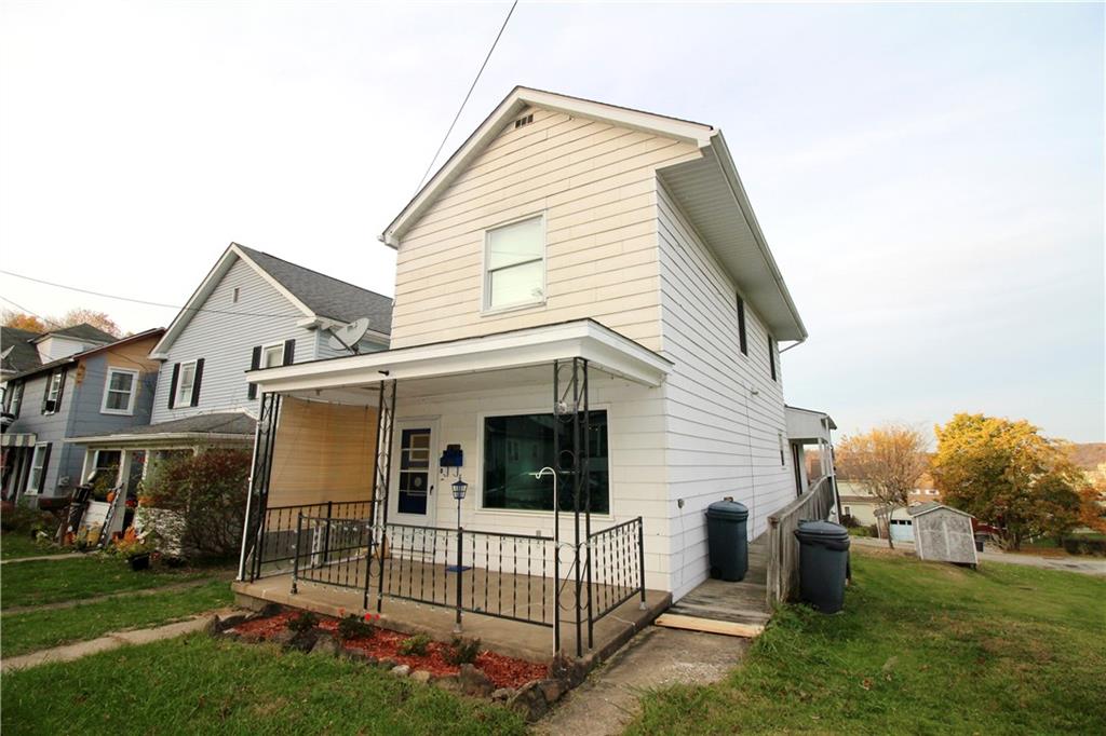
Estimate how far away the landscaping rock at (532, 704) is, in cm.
336.1
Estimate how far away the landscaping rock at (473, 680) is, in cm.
361.3
